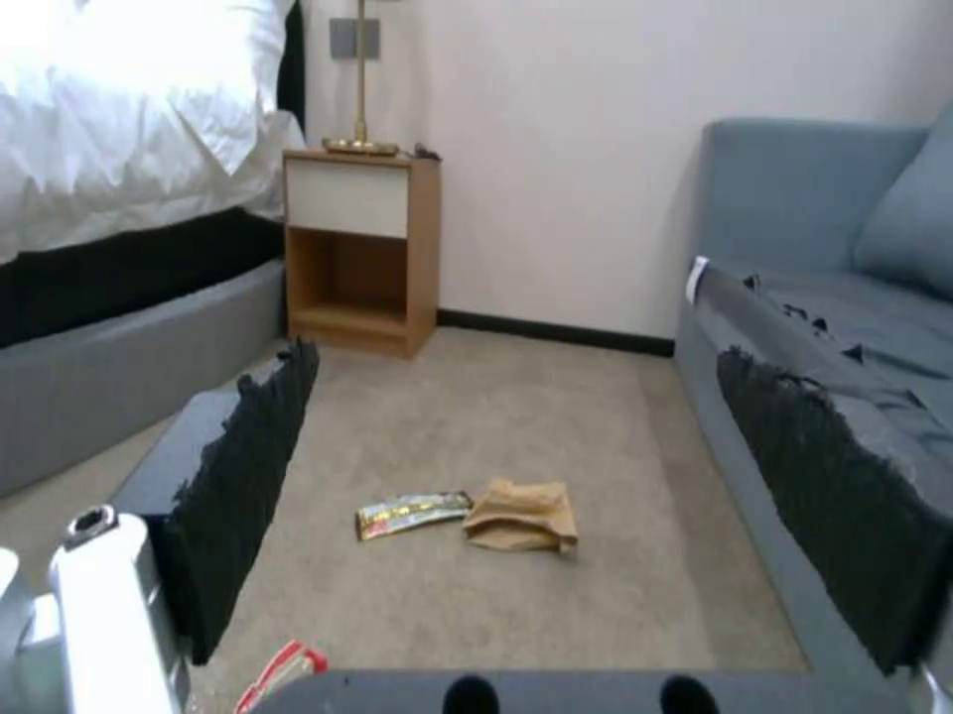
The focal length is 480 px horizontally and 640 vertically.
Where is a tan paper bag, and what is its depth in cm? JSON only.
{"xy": [517, 517], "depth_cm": 78.1}
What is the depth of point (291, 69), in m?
1.596
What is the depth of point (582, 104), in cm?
151.1
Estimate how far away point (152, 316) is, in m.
0.991
